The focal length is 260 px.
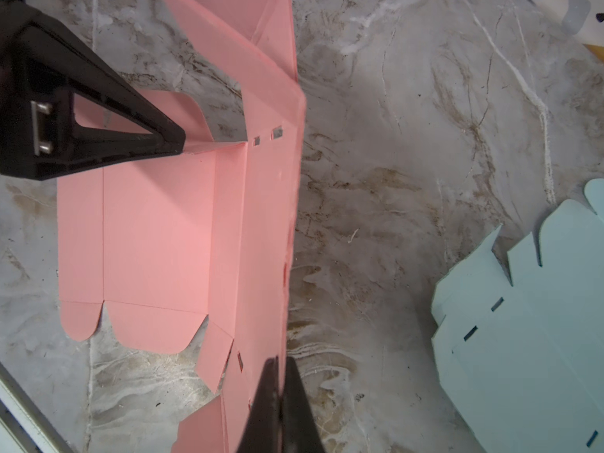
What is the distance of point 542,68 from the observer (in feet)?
1.176

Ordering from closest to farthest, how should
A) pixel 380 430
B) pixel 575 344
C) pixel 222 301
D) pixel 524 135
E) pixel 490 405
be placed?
pixel 222 301, pixel 380 430, pixel 490 405, pixel 575 344, pixel 524 135

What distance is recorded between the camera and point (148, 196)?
22.6 centimetres

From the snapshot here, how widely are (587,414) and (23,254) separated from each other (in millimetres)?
568

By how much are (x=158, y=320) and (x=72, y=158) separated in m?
0.158

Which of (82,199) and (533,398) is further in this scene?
(533,398)

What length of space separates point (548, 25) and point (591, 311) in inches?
13.28

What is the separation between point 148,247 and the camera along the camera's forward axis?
0.232 m

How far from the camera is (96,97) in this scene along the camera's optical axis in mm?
120

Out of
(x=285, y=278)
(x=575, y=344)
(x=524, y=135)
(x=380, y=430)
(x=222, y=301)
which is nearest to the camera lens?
(x=285, y=278)

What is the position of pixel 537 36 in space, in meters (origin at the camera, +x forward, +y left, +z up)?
(0.366, -0.303, 0.232)

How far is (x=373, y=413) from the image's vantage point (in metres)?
0.259

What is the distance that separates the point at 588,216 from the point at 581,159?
67 millimetres

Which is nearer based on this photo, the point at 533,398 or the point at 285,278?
the point at 285,278

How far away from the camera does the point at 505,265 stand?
1.002 ft

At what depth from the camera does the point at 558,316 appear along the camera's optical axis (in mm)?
303

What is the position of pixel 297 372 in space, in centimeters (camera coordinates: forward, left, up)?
(8.5, 0.2, -4.4)

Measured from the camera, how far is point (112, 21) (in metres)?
0.276

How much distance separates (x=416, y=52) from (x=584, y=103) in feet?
0.724

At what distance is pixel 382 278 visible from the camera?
28.1cm

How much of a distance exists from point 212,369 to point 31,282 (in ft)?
0.612

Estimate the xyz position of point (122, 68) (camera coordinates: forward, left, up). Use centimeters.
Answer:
(26.9, 19.8, 16.2)

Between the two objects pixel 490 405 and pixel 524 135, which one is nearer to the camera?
pixel 490 405
